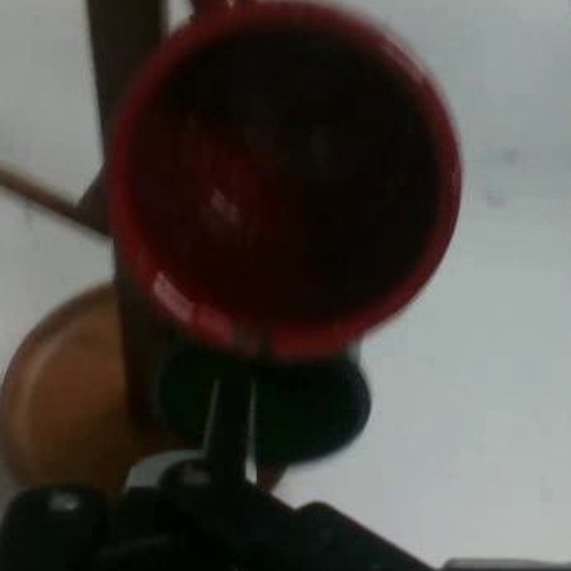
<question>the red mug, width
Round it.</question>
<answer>approximately 0.10 meters</answer>
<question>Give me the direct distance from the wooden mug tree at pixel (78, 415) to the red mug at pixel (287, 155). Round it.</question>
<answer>approximately 0.20 meters</answer>
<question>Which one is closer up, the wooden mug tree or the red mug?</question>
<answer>the red mug</answer>
